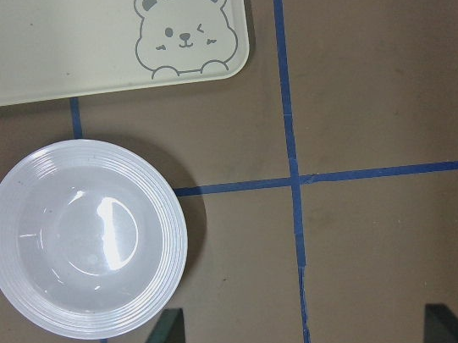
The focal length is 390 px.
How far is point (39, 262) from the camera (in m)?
0.453
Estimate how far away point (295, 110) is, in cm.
45.7
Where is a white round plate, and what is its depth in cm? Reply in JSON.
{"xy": [89, 238], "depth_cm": 46.4}
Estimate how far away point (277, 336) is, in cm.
48.1
